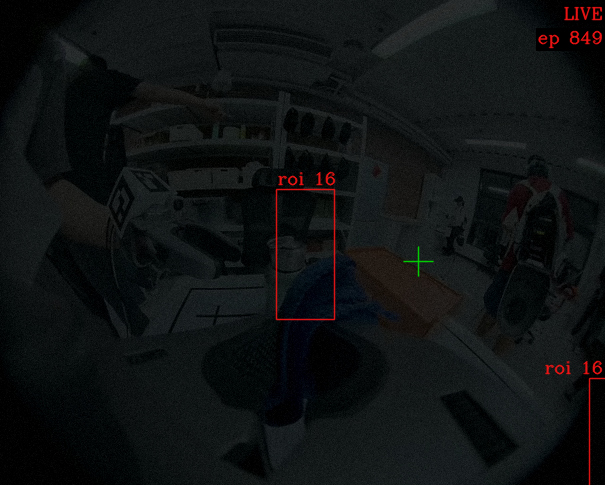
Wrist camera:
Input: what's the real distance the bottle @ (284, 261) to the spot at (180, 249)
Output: About 124 mm, straight-line.
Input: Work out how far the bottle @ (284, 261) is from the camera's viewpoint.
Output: Roughly 188 mm from the viewpoint.
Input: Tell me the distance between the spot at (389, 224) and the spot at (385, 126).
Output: I'd say 2034 mm.
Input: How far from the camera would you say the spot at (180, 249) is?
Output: I'd say 123 mm.
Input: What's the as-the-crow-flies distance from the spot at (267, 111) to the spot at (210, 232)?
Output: It's about 1744 mm.
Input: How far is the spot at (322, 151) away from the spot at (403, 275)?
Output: Around 1526 mm.
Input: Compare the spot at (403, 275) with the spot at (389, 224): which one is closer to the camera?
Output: the spot at (403, 275)
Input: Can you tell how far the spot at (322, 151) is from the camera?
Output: Roughly 1383 mm.
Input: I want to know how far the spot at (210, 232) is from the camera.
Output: Looks like 204 mm.
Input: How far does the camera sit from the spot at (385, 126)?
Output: It's roughly 2169 mm from the lens.
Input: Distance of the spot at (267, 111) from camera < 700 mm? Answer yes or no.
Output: no
